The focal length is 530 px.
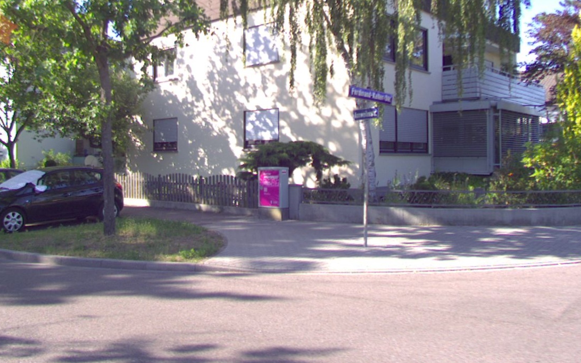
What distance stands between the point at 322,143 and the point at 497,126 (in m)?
6.12

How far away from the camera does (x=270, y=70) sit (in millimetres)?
17072

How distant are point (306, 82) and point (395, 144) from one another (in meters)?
3.41

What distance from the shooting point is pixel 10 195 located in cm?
1154

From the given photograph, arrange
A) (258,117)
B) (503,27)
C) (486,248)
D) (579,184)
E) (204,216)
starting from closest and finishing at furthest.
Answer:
(486,248), (503,27), (579,184), (204,216), (258,117)

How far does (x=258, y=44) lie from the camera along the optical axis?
17463mm

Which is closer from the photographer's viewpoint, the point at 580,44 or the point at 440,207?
the point at 440,207

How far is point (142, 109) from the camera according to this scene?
70.3 ft

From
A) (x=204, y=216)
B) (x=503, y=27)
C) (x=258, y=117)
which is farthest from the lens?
(x=258, y=117)

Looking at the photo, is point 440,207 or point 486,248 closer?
point 486,248

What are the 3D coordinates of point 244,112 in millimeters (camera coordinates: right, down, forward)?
(-1587, -2276, 17914)

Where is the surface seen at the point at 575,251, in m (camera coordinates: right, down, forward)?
(4.74, 1.12, 9.41)

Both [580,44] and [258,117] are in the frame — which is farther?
[258,117]

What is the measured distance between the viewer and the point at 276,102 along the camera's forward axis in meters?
17.0

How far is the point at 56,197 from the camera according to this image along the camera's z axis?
12.3 metres

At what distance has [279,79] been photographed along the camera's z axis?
16835mm

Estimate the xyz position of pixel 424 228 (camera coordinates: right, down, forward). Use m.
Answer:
(2.83, 0.95, 11.67)

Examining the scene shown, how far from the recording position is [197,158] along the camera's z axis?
19420 mm

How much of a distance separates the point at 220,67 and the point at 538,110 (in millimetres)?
11937

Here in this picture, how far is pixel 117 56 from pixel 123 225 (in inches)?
150

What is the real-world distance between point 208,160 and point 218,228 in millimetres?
7417

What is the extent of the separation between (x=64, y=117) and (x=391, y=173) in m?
11.4

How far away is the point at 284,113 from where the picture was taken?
16740mm
